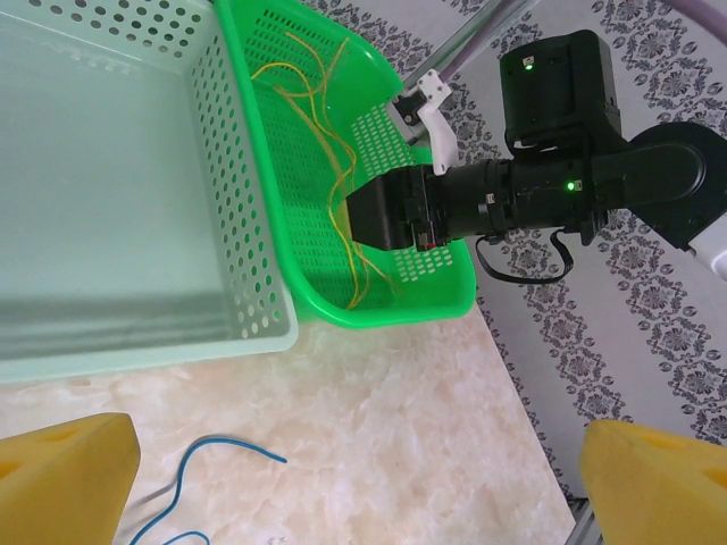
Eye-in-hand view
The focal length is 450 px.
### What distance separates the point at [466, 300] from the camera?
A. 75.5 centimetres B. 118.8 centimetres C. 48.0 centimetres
C

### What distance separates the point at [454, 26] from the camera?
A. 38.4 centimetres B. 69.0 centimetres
B

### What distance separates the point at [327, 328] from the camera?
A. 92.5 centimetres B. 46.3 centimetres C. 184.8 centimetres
B

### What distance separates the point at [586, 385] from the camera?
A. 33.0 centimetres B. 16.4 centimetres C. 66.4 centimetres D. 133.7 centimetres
C

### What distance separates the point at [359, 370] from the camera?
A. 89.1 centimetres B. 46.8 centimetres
B

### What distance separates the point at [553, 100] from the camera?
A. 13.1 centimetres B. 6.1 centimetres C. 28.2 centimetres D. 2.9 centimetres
C

